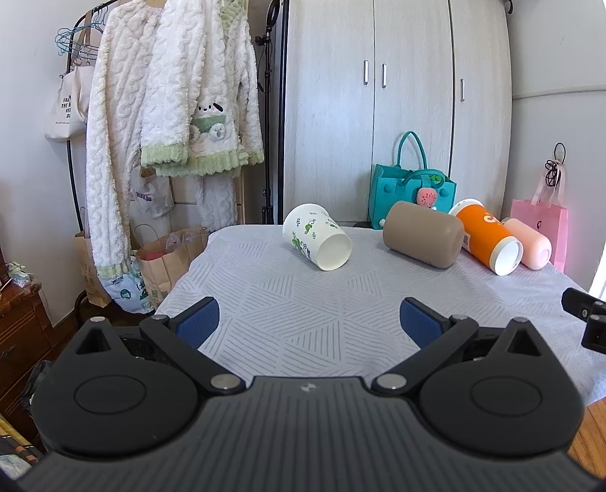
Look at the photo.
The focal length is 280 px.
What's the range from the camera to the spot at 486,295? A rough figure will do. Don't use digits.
Twenty-nine centimetres
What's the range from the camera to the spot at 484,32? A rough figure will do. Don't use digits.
Eighty-two centimetres
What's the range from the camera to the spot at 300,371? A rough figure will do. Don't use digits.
Nineteen centimetres
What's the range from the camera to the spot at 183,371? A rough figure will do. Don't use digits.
Six centimetres
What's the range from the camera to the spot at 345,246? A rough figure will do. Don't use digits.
Thirty-five centimetres
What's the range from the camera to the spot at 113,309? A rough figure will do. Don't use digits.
One hundred ten centimetres
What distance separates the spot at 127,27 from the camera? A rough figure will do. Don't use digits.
Fifty-five centimetres
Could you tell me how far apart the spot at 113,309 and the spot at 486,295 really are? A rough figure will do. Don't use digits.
One hundred forty-four centimetres
